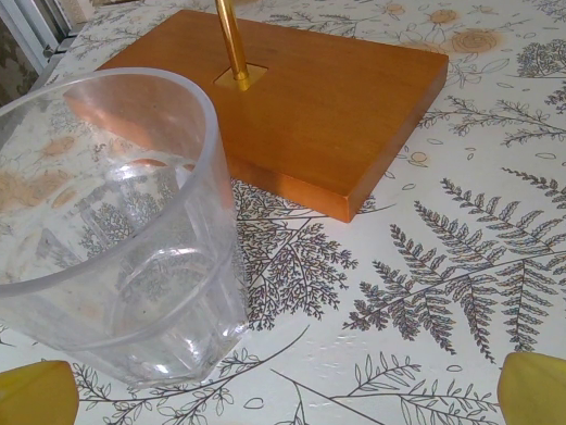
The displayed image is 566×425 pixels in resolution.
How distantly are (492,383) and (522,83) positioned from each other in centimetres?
17.8

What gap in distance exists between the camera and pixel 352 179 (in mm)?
193

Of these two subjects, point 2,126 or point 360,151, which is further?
point 360,151

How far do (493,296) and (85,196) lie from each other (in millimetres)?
162

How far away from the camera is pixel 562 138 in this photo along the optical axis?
0.691ft

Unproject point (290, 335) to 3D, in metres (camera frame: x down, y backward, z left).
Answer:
(0.048, -0.165, -0.003)

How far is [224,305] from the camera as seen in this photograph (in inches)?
5.74

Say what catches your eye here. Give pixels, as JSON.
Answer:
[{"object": "clear glass", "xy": [91, 235]}]

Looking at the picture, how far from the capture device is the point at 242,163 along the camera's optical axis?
0.21m

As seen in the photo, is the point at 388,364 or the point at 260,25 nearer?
the point at 388,364

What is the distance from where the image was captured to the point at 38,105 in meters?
0.14

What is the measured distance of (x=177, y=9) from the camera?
0.38m

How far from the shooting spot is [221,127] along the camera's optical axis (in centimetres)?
23.1

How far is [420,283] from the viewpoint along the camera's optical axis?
0.561 ft

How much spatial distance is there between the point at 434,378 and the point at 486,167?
11.0cm

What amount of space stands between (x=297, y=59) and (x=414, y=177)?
0.363ft

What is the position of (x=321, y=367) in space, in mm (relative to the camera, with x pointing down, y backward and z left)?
(57, -155, -14)

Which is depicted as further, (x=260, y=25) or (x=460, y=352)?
(x=260, y=25)
